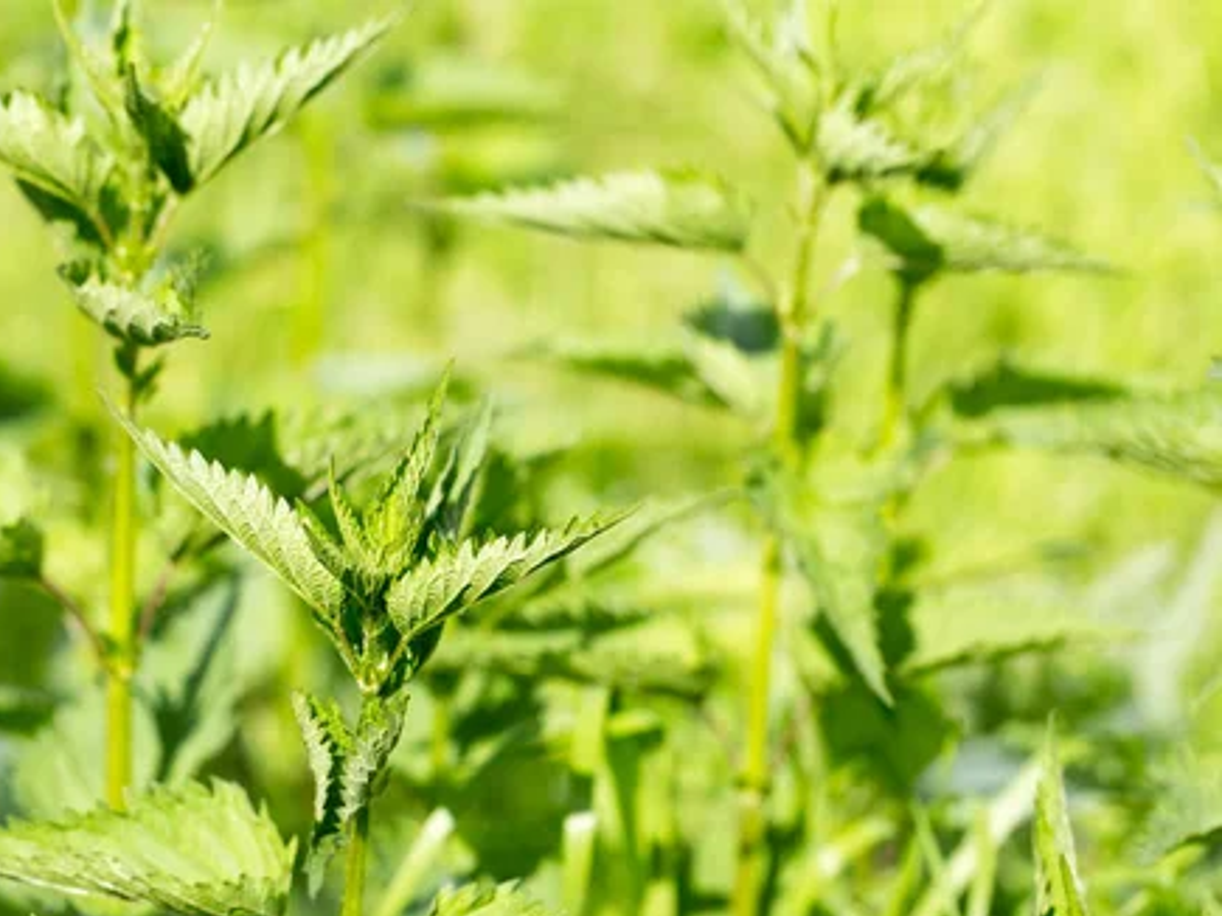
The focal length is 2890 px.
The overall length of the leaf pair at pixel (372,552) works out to 0.091 m.
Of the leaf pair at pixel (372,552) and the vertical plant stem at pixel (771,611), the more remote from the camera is the vertical plant stem.
